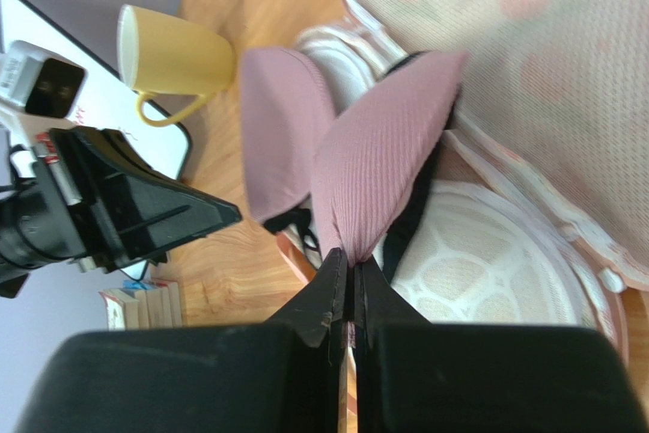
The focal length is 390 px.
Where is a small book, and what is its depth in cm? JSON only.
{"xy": [121, 302], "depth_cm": 61.1}
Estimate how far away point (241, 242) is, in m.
0.46
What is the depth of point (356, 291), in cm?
10.3
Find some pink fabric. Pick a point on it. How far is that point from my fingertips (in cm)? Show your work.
Where the fingertips would meet: pixel (353, 260), depth ~ 14.9 cm
Pink fabric: pixel (377, 145), depth ~ 14.5 cm
Forward = object depth - fingertip depth = 14.5 - 14.9 = -0.4 cm
Right of the fingertips ~ 0.9 cm
Down from the fingertips ~ -4.3 cm
Total distance = sqrt(forward**2 + right**2 + down**2) = sqrt((-0.4)**2 + 0.9**2 + (-4.3)**2) = 4.4 cm
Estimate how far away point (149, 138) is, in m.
0.51
